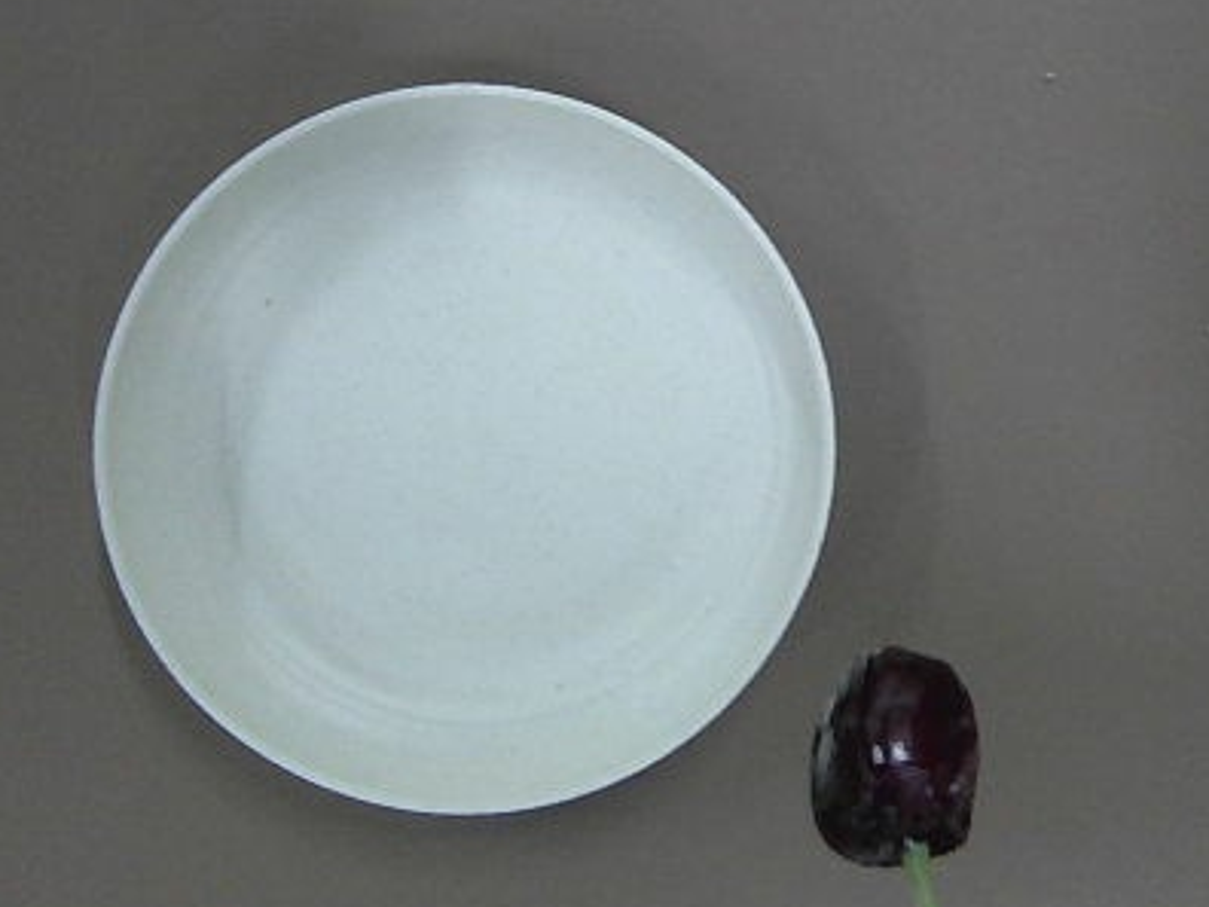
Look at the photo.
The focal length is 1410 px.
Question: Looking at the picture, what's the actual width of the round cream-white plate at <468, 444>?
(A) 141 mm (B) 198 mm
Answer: (B)

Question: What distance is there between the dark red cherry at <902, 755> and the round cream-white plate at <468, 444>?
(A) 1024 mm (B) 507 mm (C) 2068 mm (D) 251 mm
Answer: (D)

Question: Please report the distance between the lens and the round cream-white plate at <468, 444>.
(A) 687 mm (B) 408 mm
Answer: (B)

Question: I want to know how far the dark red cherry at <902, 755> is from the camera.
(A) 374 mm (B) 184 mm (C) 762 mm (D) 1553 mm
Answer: (B)

